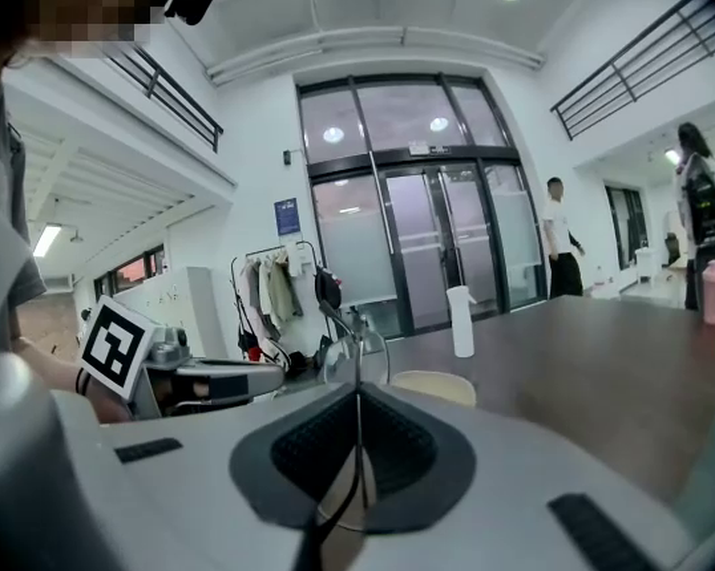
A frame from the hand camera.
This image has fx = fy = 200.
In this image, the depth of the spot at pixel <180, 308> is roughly 2.04 m.
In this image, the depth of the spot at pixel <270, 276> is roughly 2.00 m.
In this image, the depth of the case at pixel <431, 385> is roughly 0.31 m.
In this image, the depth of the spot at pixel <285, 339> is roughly 2.43 m.
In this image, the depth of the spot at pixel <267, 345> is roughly 2.04 m.
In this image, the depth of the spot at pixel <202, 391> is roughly 0.13 m.
